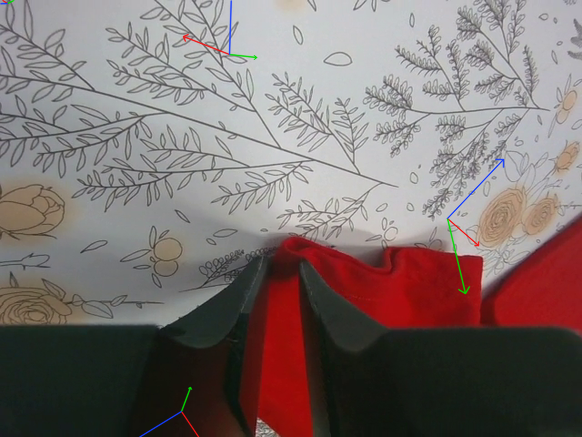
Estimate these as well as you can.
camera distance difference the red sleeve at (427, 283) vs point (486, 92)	2.5 cm
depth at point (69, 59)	9.5 cm
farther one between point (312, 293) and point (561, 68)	Point (561, 68)
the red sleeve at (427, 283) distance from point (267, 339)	9.0 cm
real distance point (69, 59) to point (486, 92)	16.8 cm
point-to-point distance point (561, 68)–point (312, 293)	18.1 cm
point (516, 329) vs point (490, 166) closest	Point (516, 329)
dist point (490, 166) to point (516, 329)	18.1 cm
